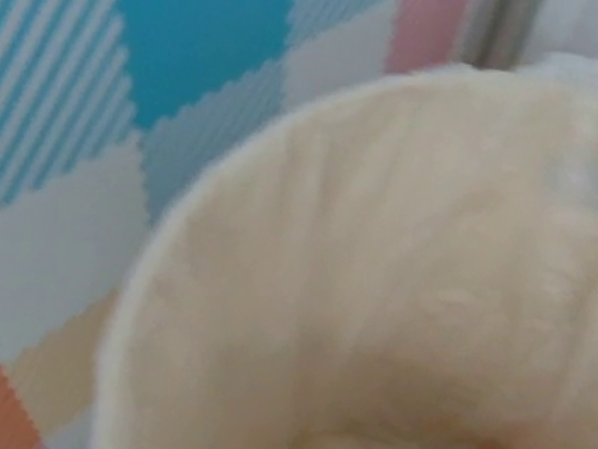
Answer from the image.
### Say the depth of point (x=133, y=51).
25.4 cm from the camera.

### What distance is point (x=70, y=179) from the camera at?
Looks like 26.8 cm.

### If you stretched a string from point (x=564, y=16) straight to point (x=413, y=97), how long would it be?
Just about 25.8 cm.

### Length of the straight line joining point (x=70, y=179) and point (x=522, y=381)?
It's about 25.3 cm.

### How far off is point (x=564, y=16) from whoever took this picture?
It's about 44.5 cm away.

### So how much further back is point (x=490, y=407) than point (x=413, y=97), then?
14.4 cm, approximately.

### What's the depth to point (x=522, y=381)?
Roughly 35.8 cm.

